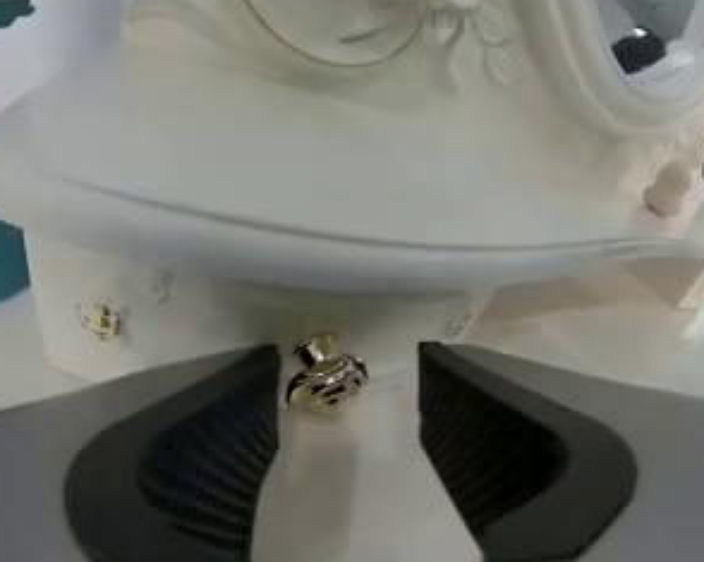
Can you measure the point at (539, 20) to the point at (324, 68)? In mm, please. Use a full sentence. The Euclidean distance from the point at (539, 20) to the point at (324, 68) measures 148 mm.
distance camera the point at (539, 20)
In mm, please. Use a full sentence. In camera coordinates, the point at (539, 20) has a depth of 174 mm.
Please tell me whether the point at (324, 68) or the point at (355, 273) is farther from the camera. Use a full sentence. When the point at (324, 68) and the point at (355, 273) are compared by camera distance, the farther is the point at (324, 68).
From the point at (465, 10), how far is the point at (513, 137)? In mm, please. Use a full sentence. The vector from the point at (465, 10) to the point at (513, 137) has a length of 113 mm.
